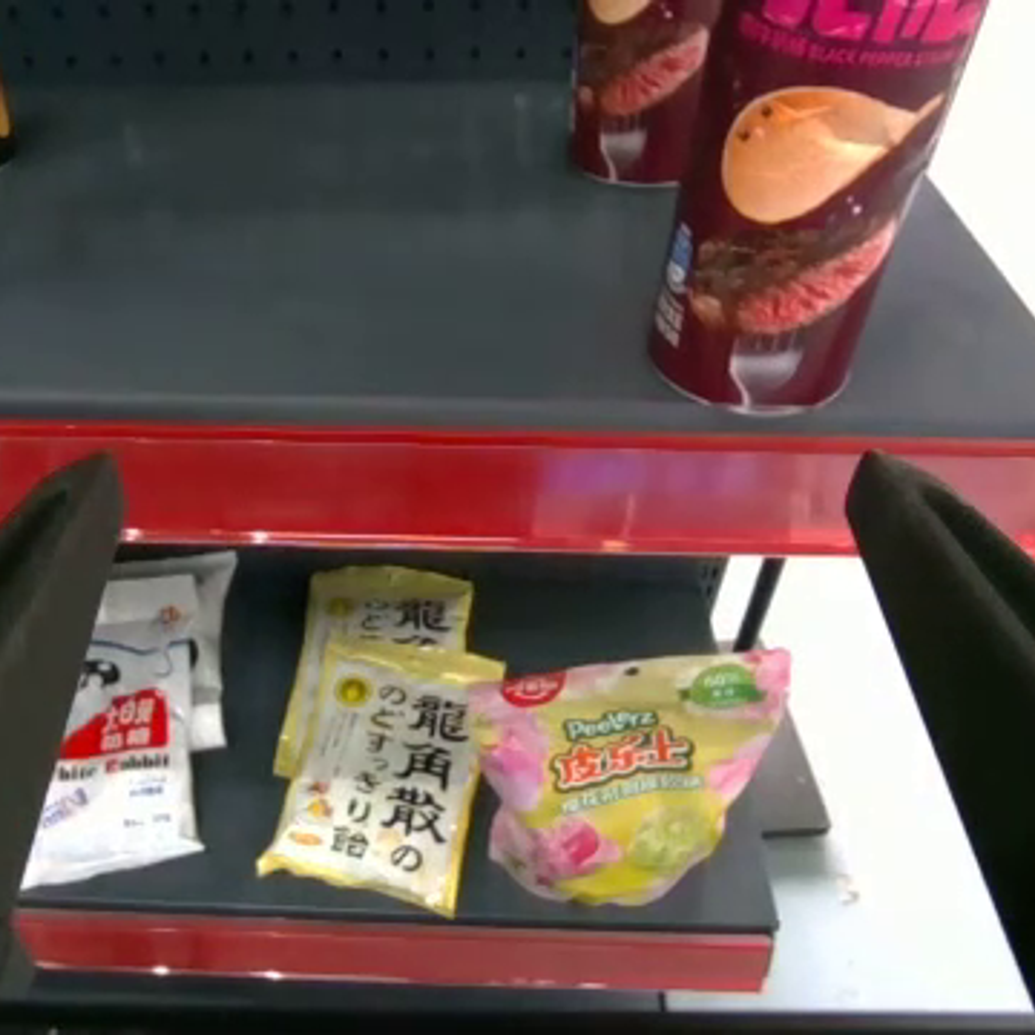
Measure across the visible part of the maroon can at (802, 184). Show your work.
Real span ≈ 5.7 cm
Endpoints: (697, 146), (897, 220)
Span in the image = √((897 − 697)² + (220 − 146)²) = 213 px
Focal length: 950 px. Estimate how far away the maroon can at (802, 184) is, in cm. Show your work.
Distance from the camera = focal length × real span / span in the image = 950 × 5.7 / 213 = 25.4 cm
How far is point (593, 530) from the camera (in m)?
0.310
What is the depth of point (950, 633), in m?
0.104
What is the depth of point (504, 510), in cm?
30.8
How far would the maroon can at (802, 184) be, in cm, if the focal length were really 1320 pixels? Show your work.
Distance from the camera = focal length × real span / span in the image = 1320 × 5.7 / 213 = 35.3 cm
